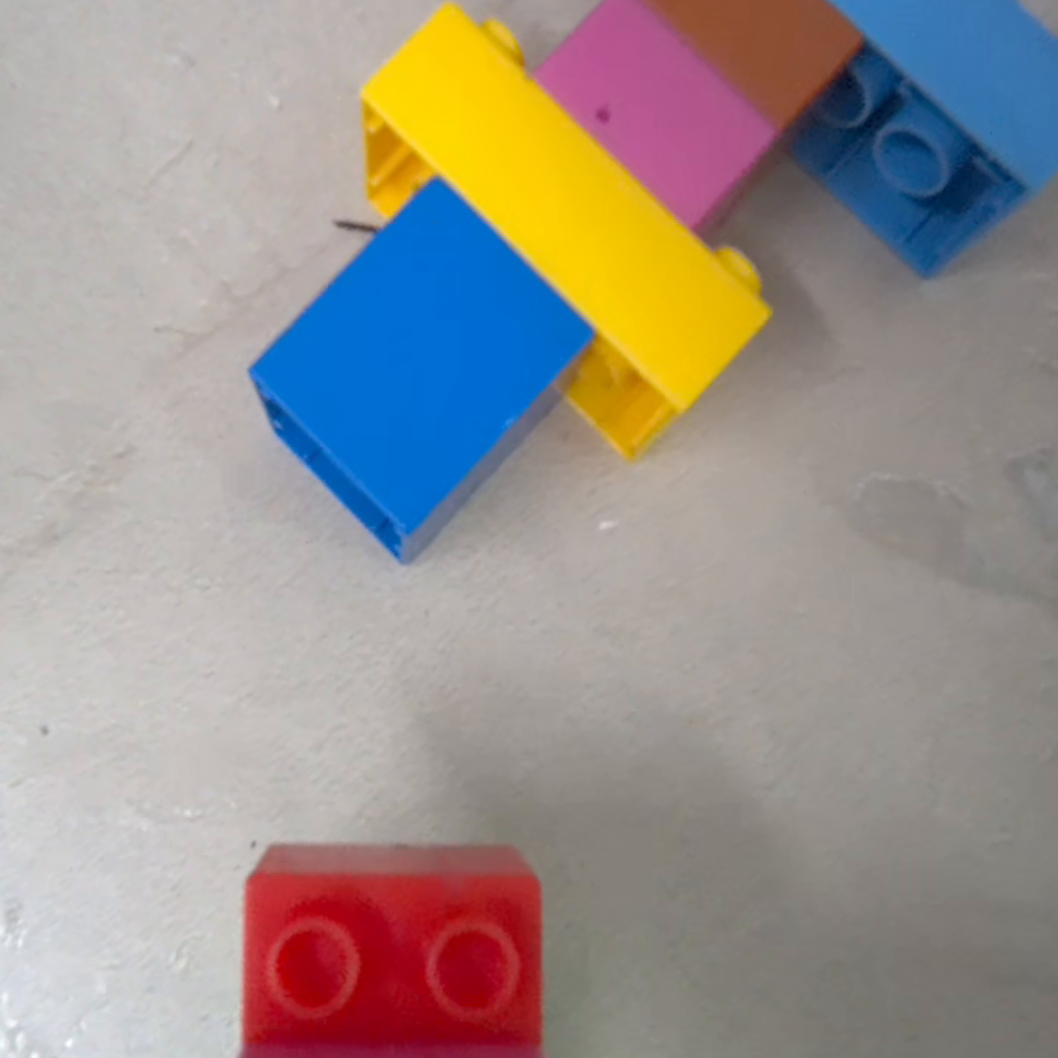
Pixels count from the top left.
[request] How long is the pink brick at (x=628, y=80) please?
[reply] about 0.032 meters
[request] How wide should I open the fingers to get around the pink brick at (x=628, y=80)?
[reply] about 0.019 meters
